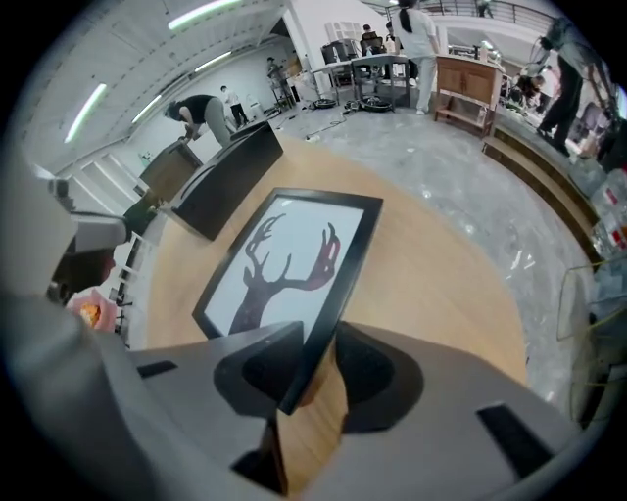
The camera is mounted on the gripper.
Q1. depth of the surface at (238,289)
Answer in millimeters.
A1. Around 141 mm.

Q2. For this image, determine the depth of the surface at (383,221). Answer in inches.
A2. Around 5.6 in.

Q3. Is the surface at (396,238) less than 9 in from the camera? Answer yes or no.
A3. Yes.

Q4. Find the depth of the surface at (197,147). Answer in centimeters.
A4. Around 217.4 cm.

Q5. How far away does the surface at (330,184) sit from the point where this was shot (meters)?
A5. Around 0.190 m.

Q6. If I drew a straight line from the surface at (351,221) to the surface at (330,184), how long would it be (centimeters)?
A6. Around 7.9 cm.

